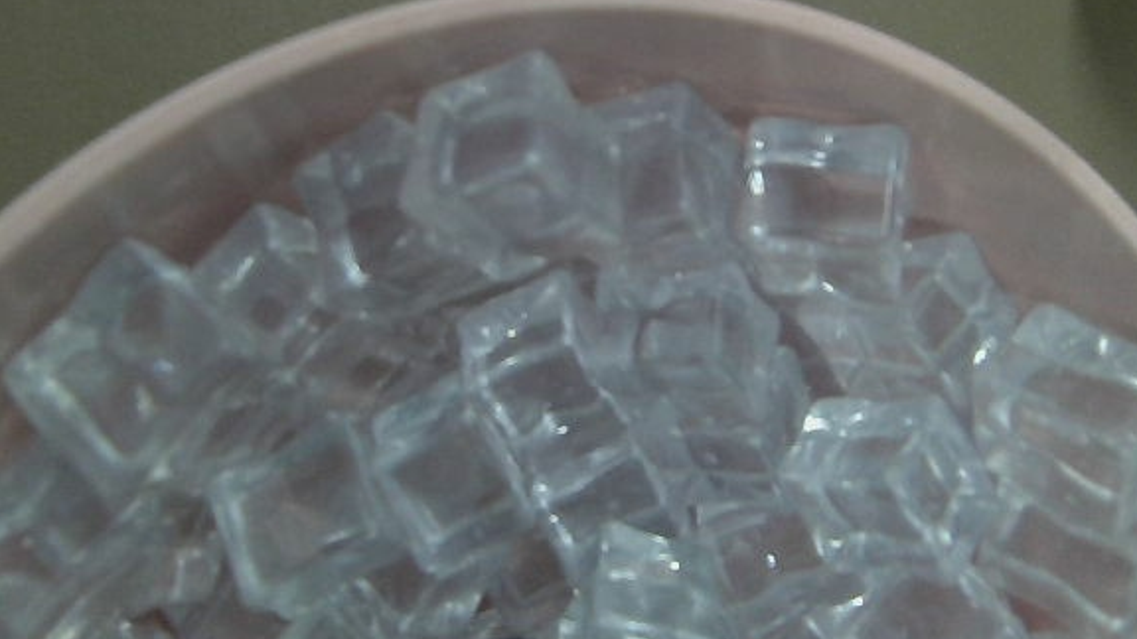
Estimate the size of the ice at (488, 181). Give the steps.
True size ≈ 2.9 cm
Endpoints: (407, 211), (606, 139)
Size in pixels = √((606 - 407)² + (211 - 139)²) = 212 px
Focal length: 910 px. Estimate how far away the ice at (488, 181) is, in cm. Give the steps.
Distance from the camera = focal length · true size / size in pixels = 910 · 2.9 / 212 = 12.4 cm
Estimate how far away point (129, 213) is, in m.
0.109
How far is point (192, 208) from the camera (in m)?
0.124
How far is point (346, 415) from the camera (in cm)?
14.7
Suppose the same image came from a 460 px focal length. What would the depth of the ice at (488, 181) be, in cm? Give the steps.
Distance from the camera = focal length · true size / size in pixels = 460 · 2.9 / 212 = 6.3 cm
